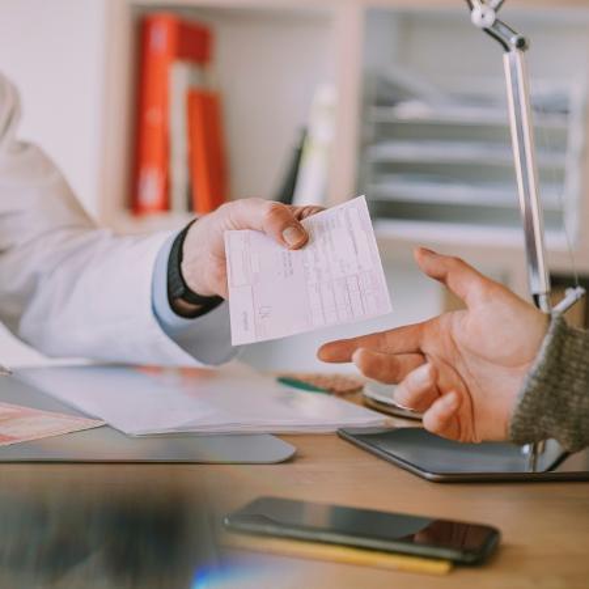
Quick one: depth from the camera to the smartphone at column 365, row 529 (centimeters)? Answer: 99
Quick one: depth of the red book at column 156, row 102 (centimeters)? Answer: 219
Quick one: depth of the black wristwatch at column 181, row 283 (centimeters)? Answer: 140
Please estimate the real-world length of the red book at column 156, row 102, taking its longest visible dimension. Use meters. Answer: 0.27
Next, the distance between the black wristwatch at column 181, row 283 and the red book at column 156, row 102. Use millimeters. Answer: 825
